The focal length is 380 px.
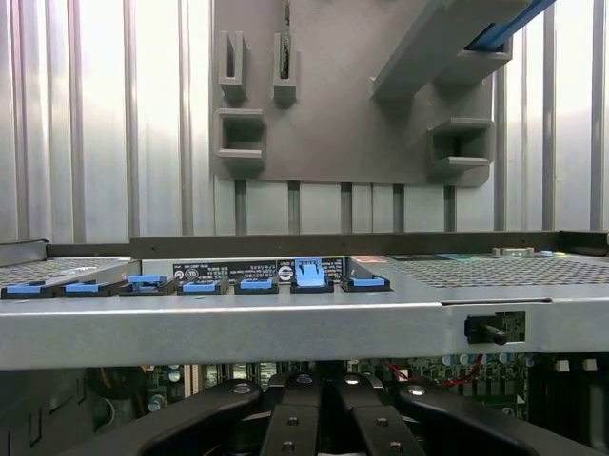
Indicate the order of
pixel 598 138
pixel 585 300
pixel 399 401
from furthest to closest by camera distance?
pixel 598 138 → pixel 585 300 → pixel 399 401

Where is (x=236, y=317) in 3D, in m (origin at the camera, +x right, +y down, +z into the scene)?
(-0.020, 0.026, 0.112)

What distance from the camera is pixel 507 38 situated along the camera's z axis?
0.764 ft

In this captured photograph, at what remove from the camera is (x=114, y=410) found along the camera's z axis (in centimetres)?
22.6

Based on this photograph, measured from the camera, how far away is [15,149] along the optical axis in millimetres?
272

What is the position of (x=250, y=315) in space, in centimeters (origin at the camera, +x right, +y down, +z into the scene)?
(-1.6, 2.5, 11.2)

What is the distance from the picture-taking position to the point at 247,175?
27.7 cm

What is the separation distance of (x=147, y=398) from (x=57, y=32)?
10.76 inches

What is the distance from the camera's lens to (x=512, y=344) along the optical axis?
0.386 ft

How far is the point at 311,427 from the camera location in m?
0.078

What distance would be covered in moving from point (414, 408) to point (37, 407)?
16.0 cm

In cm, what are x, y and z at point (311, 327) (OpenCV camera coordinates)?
(0.2, 2.9, 11.3)

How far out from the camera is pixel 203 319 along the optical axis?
111 millimetres

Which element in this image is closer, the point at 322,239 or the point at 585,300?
the point at 585,300

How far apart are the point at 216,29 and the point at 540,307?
268 mm

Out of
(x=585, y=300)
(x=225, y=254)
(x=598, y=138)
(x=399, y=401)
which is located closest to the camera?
(x=399, y=401)

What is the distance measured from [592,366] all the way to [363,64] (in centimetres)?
27.0

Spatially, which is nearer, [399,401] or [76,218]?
[399,401]

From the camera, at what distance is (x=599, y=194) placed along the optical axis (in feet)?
0.966

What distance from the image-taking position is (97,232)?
27.6 cm

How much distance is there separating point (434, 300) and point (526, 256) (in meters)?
0.162

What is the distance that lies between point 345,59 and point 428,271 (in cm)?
17.6
